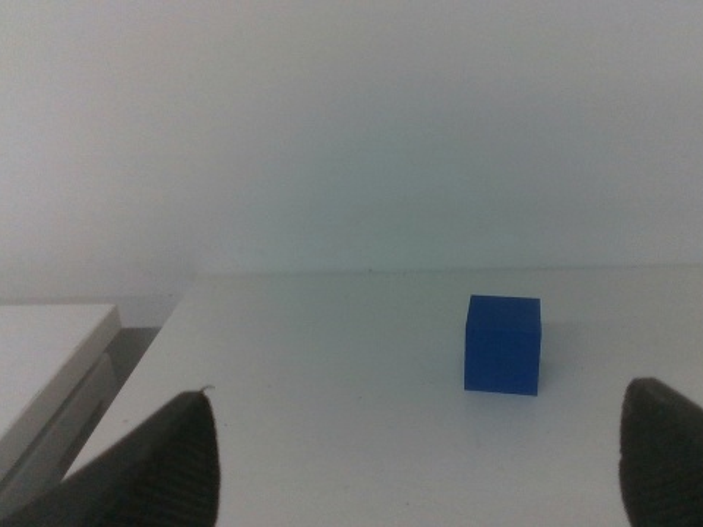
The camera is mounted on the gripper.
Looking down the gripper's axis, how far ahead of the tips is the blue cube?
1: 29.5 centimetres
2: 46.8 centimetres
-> 1
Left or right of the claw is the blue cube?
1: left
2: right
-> 2
